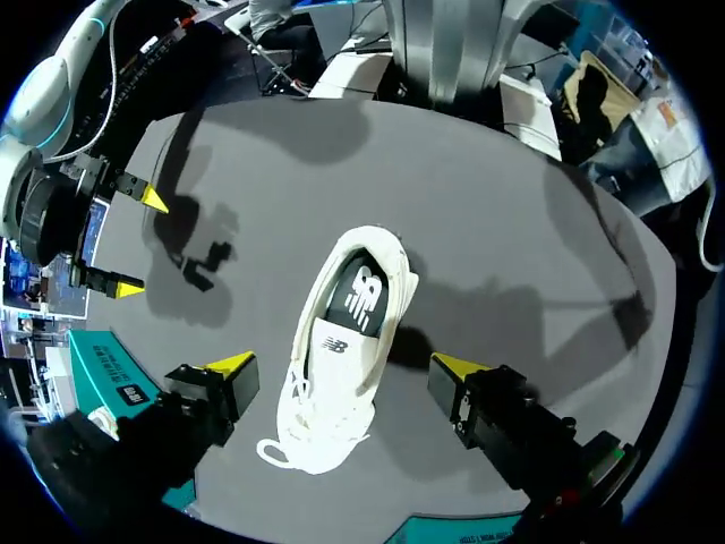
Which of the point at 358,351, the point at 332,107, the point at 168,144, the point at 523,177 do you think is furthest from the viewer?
the point at 168,144

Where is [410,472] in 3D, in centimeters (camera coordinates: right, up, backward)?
(7.6, -27.2, -23.4)

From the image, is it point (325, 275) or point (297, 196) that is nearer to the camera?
point (325, 275)

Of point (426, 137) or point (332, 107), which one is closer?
point (426, 137)

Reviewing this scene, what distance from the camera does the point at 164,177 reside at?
38.4 cm

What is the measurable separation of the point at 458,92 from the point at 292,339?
70.3cm

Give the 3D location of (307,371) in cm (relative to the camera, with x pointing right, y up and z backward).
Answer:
(-4.1, -8.7, -19.5)

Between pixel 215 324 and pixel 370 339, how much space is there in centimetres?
25.3

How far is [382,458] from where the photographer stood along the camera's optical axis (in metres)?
0.24

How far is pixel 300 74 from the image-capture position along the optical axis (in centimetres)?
109.5

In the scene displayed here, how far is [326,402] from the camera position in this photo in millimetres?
188

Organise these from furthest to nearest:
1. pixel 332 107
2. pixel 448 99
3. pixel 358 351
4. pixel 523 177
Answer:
pixel 448 99, pixel 332 107, pixel 523 177, pixel 358 351

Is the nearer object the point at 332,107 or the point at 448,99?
the point at 332,107

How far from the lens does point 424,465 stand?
233mm

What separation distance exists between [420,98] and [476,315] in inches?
26.20

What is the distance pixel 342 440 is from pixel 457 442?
0.16 m

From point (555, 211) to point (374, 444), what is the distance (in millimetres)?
412

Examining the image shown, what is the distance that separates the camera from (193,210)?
0.35 m

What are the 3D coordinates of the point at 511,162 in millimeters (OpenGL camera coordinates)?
(232, 161, -273)

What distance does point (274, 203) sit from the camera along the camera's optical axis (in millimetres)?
319

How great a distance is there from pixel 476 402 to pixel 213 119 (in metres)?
0.61

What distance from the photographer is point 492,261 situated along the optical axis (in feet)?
0.86

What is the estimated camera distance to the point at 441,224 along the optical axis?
0.913ft
